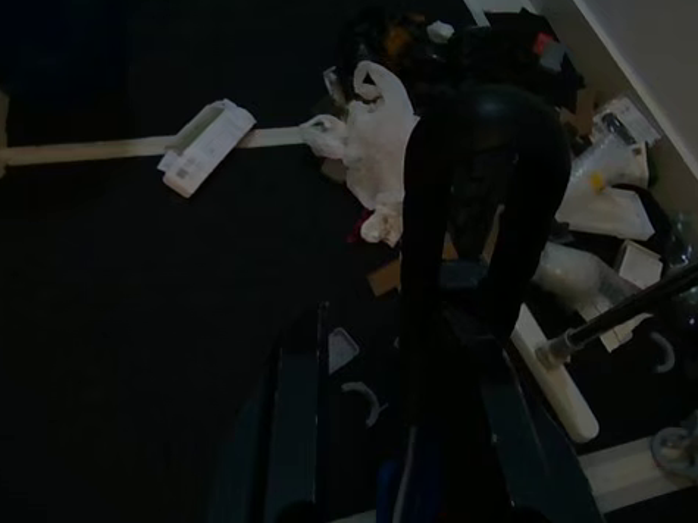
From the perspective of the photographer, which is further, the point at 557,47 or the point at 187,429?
the point at 557,47

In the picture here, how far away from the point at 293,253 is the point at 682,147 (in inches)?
23.46

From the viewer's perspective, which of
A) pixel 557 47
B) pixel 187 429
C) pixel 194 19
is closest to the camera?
pixel 187 429

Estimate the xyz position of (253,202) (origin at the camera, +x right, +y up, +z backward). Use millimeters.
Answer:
(-127, 80, -794)

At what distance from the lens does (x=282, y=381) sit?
0.083 m

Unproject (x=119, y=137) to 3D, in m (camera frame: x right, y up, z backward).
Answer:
(-0.312, 0.170, -0.803)

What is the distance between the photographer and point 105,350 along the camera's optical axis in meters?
0.662

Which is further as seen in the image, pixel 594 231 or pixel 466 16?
pixel 466 16

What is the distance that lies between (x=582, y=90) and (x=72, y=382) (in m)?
0.901

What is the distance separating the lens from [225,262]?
2.438 ft

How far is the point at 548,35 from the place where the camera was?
1.092m

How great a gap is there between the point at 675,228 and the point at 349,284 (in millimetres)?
500

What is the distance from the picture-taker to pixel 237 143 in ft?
2.704

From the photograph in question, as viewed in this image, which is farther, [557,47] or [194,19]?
[557,47]

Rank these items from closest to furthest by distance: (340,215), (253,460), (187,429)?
(253,460), (187,429), (340,215)

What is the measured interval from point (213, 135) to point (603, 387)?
59.8 cm

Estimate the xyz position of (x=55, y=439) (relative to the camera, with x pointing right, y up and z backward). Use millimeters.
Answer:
(-299, -181, -611)

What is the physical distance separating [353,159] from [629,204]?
416 millimetres

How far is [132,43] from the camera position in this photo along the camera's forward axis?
0.892 m

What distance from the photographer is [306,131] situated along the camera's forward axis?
83.1 centimetres

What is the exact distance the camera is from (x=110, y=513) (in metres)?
0.592

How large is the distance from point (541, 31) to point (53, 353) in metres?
0.971

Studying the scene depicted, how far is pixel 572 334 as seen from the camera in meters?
0.558
